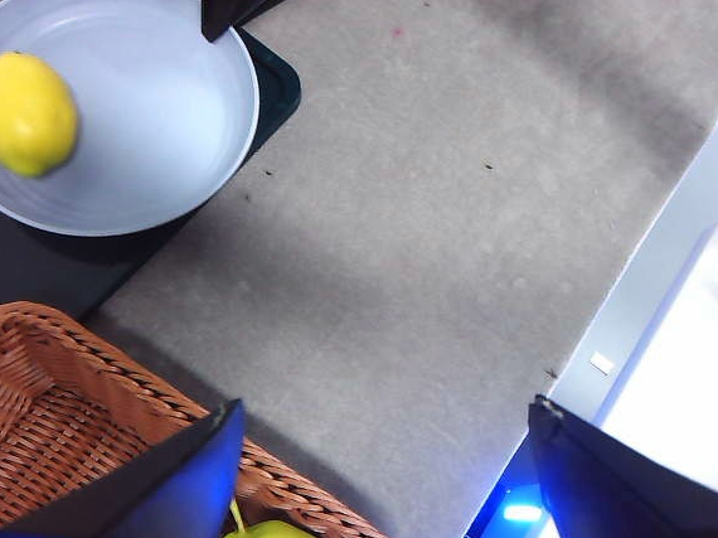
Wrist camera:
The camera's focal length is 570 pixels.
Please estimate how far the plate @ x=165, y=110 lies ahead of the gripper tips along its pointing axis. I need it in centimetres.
32.7 cm or so.

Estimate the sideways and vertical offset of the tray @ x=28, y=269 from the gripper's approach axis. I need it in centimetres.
Aligning the claw with the tray @ x=28, y=269 in the tool frame takes 23.7 cm left and 4.1 cm down.

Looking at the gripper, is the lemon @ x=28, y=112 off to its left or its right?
From what I can see, left.

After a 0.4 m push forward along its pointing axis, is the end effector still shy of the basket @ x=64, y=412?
No

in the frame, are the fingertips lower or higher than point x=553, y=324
The fingertips are lower in the frame.

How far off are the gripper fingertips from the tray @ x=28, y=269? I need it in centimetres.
34.5 cm.

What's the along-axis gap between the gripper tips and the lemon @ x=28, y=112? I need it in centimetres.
The lemon @ x=28, y=112: 25.4 cm.

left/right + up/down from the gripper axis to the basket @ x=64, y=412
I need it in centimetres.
It's 20.2 cm left and 11.9 cm down.

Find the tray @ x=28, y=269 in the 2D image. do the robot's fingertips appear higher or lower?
The robot's fingertips are lower in the 2D image.

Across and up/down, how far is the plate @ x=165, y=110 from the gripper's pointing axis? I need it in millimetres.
The gripper should go 163 mm left and 55 mm up.

